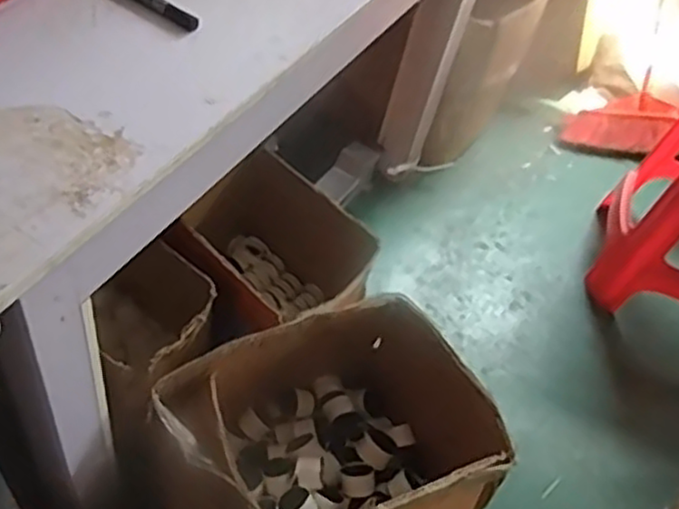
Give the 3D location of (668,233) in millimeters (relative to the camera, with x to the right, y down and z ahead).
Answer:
(648, -35, 1555)

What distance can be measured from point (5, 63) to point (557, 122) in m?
1.663

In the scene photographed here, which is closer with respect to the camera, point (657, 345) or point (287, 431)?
point (287, 431)

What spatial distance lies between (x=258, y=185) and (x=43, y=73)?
75.3 cm

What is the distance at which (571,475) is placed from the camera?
140.6 centimetres

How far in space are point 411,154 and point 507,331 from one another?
0.509 m

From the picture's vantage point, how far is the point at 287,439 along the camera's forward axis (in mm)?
1165

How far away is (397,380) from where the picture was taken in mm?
1221

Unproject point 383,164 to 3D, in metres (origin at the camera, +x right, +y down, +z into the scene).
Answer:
(0.098, -0.219, 1.826)

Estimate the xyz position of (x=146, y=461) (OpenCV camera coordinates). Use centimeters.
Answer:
(-30.4, 32.6, 106.2)

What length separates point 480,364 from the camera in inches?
60.65

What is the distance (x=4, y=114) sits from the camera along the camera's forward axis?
68.9 centimetres

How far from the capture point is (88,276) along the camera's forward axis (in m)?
0.690

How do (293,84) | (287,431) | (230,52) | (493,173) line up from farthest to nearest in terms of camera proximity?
(493,173) → (287,431) → (293,84) → (230,52)

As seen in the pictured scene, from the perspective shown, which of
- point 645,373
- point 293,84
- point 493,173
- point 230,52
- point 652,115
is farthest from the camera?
point 652,115

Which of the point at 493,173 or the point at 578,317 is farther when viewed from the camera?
the point at 493,173

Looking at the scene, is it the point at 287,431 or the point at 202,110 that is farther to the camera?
the point at 287,431

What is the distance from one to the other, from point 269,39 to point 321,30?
64 millimetres

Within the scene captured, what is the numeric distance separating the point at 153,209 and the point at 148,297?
0.630 m

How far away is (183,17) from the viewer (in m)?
0.839

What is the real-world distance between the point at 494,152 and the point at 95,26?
1316 millimetres

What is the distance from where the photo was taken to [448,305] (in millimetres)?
1624

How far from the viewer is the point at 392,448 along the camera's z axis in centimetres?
116.9
